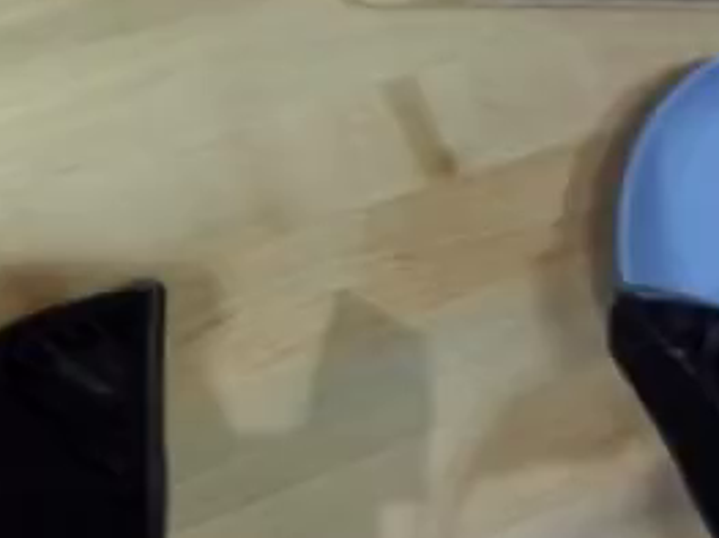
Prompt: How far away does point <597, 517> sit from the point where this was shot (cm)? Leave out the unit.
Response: 42.5

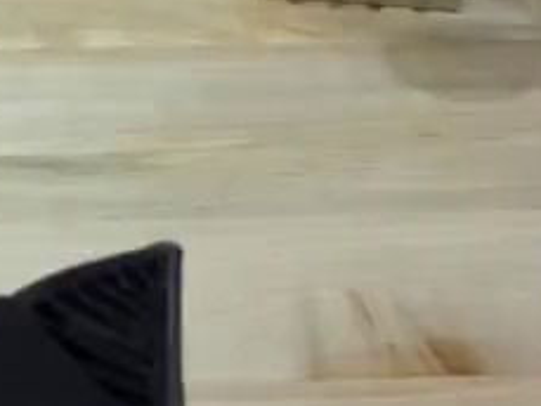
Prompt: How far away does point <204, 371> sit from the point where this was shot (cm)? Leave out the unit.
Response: 36.0

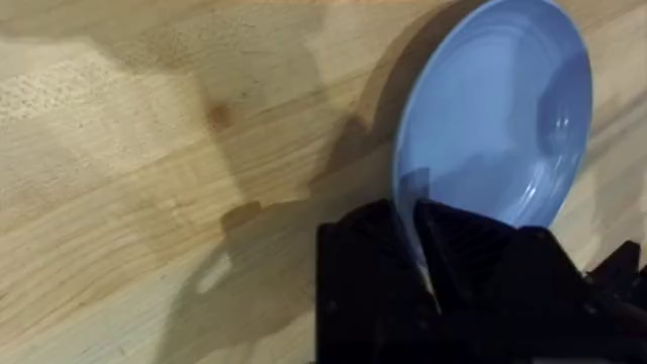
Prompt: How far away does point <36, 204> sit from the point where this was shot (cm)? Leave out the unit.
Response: 14.2

